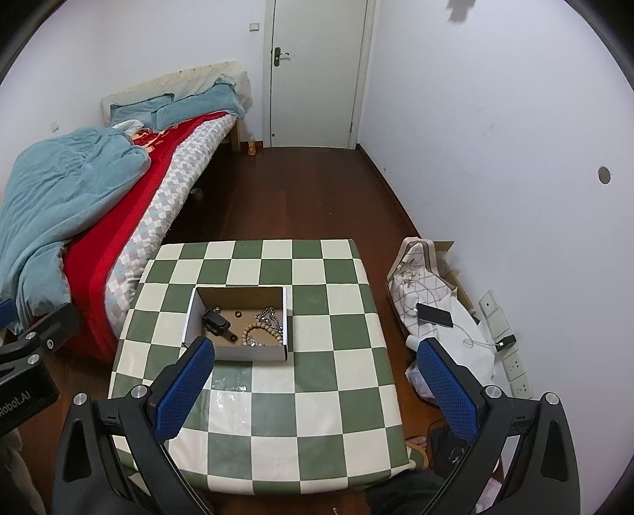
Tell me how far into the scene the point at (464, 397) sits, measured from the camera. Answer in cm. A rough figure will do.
Estimated at 7 cm.
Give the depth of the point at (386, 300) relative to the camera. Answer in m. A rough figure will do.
Maybe 1.06 m.
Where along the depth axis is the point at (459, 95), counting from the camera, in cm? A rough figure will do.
73 cm, roughly.
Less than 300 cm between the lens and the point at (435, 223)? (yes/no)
yes
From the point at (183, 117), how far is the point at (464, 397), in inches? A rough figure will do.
It's about 81 in.
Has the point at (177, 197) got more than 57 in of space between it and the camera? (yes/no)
no
